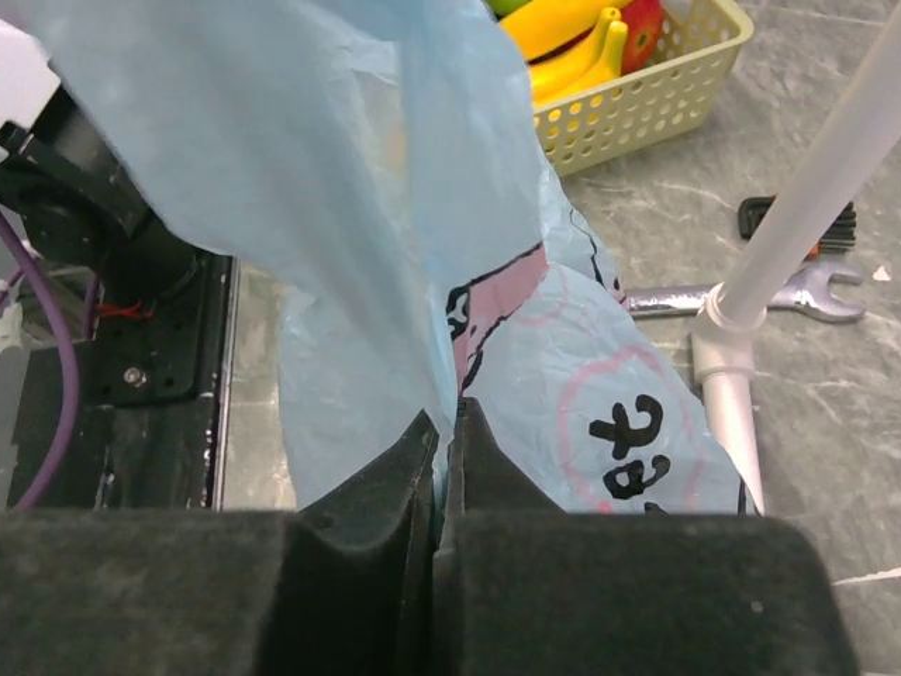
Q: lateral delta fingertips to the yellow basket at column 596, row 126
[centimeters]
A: right: 8.4 centimeters
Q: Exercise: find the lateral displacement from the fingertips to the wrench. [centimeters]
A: right: 21.5 centimeters
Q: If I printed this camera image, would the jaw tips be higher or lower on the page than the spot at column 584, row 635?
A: higher
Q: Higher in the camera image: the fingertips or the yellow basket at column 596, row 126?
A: the yellow basket at column 596, row 126
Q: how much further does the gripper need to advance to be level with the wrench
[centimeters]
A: 19.0 centimeters
